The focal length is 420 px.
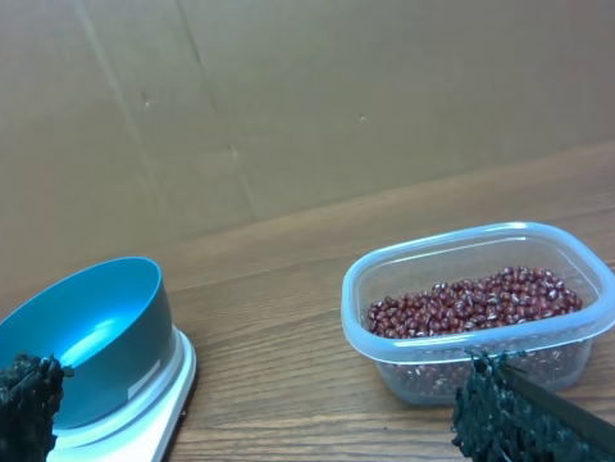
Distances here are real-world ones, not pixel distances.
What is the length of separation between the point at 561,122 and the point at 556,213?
177mm

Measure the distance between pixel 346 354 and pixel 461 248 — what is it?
0.412ft

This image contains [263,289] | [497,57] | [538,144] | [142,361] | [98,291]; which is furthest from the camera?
[538,144]

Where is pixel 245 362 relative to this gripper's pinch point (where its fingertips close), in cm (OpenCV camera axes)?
(-4.7, 8.5, 28.0)

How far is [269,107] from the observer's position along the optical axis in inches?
22.56

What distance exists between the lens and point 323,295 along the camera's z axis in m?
0.43

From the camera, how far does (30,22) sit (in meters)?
0.54

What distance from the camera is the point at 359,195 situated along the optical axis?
24.39 inches

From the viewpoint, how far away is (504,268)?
332mm

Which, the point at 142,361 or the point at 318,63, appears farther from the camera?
the point at 318,63

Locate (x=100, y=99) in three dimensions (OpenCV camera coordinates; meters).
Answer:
(-0.305, -0.194, 0.582)

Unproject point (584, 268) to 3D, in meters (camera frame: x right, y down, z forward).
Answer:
(0.169, 0.023, 0.272)

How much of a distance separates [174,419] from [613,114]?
61.0 centimetres

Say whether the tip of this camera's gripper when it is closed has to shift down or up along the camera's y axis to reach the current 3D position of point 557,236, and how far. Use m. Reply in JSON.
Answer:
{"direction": "up", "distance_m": 0.031}

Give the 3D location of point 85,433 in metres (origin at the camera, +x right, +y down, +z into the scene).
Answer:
(-0.167, 0.152, 0.295)

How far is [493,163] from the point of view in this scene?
1.927 ft

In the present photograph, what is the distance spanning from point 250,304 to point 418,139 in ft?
1.05

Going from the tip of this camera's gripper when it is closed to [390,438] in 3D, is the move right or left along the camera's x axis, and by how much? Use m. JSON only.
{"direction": "right", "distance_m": 0.063}

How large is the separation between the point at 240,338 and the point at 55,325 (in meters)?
0.18

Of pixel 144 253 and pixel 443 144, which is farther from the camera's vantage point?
pixel 144 253

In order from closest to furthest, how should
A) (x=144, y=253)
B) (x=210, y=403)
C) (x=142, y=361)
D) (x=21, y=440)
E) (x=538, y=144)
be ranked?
(x=21, y=440)
(x=142, y=361)
(x=210, y=403)
(x=538, y=144)
(x=144, y=253)

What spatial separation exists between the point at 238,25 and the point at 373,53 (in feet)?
0.58

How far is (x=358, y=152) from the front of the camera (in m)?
0.59

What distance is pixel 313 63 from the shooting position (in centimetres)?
54.4

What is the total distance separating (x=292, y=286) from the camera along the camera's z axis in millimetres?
462

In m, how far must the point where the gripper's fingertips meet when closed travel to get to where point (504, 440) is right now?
0.05

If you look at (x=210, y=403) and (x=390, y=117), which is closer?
(x=210, y=403)
